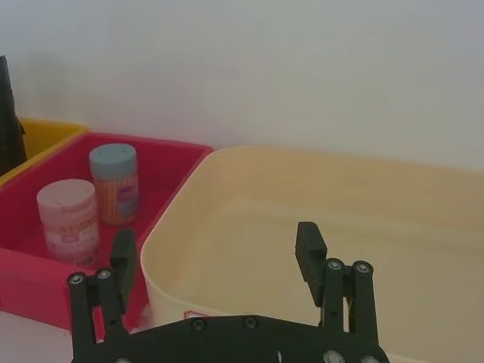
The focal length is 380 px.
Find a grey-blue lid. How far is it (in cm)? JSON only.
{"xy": [114, 161], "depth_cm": 38.9}
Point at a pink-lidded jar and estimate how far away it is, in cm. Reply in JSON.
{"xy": [66, 201], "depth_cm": 31.8}
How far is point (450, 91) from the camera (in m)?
0.351
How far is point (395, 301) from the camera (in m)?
0.319
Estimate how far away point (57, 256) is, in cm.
33.2
